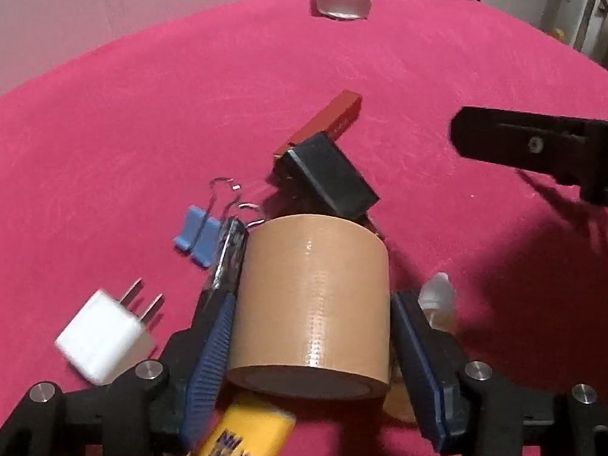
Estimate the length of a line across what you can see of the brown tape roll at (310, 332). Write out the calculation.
Physical size ≈ 4.5 cm
Opposite edges: (237, 302), (388, 310)
Size in the image = √((388 − 237)² + (310 − 302)²) = 151 px
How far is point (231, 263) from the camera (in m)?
0.14
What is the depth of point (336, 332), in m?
0.09
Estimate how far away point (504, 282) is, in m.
0.16
